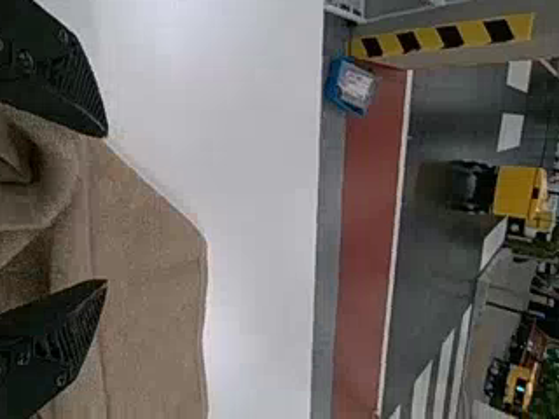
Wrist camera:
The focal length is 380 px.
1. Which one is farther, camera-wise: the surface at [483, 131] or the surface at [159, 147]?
The surface at [483, 131]
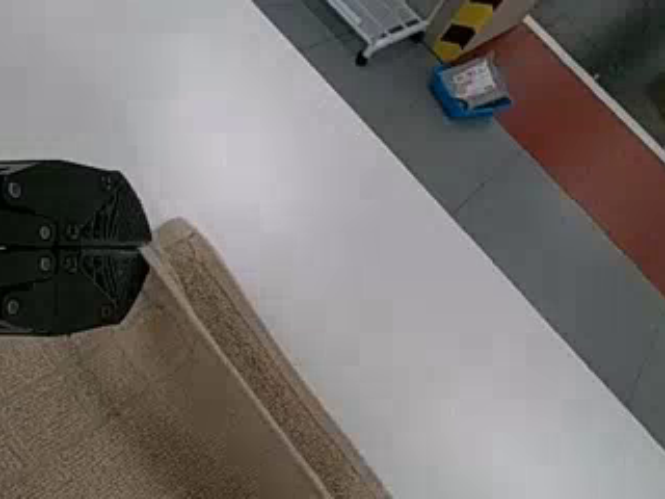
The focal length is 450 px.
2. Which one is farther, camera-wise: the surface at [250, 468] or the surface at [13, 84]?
The surface at [13, 84]
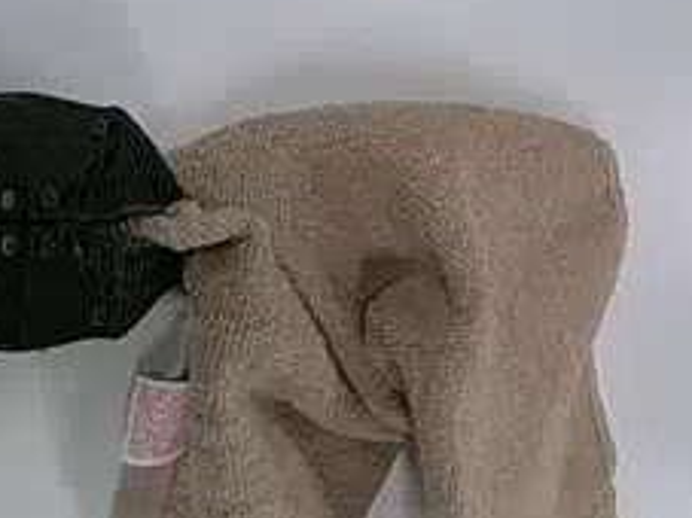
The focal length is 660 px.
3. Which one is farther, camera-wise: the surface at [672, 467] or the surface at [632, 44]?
The surface at [672, 467]
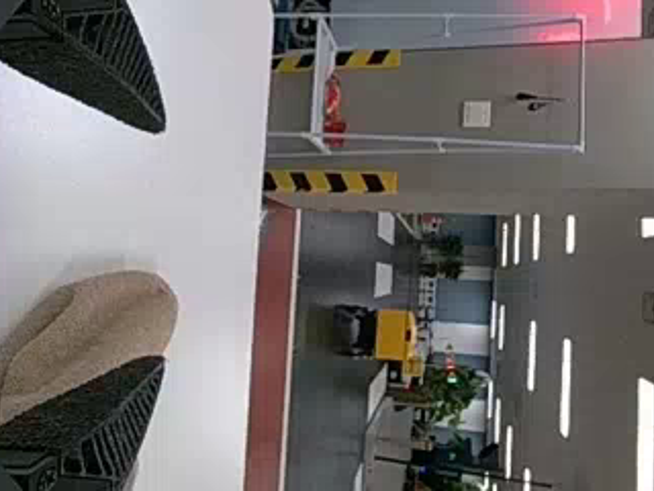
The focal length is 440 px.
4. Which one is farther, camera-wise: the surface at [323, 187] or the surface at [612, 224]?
The surface at [612, 224]
